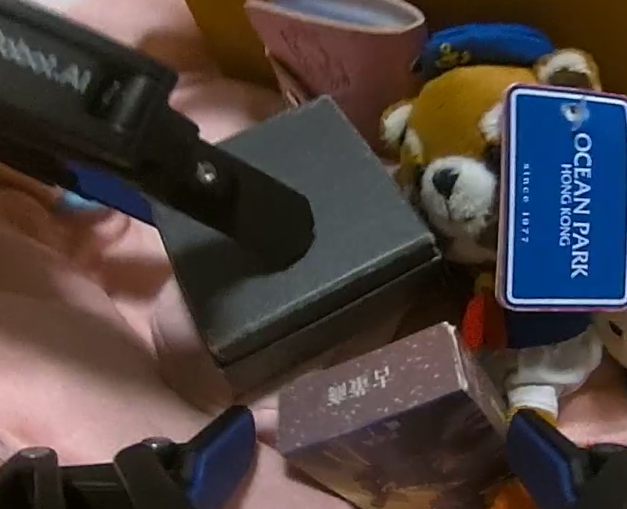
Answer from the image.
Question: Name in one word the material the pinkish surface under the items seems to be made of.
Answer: Fabric

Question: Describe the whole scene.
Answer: A plain dark grey box, a purple printed box and a stuffed animal with a blue hat and a blue tag sit together on soft pinkish fabric. A pink item stands behind them. Black gripper parts, some with blue pads, reach in from the left and the bottom.

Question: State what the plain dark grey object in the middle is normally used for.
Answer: It is normally used to hold and protect things kept inside it.

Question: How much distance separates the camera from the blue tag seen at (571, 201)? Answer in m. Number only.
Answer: 0.133

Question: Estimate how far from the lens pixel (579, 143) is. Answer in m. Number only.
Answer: 0.131

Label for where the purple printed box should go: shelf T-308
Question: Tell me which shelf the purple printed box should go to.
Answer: The purple printed box should go to shelf T-308.

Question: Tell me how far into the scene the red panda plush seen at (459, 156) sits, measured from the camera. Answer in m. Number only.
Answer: 0.147

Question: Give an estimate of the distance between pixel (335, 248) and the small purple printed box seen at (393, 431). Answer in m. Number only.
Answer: 0.054

